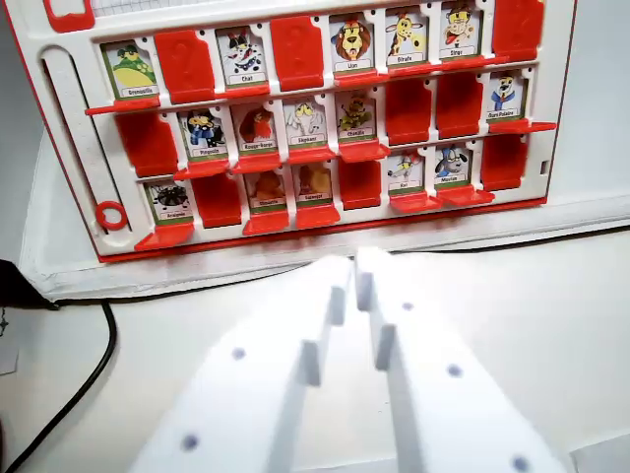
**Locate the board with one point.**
x=74, y=128

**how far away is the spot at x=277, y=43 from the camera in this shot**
Approx. 19.2 cm.

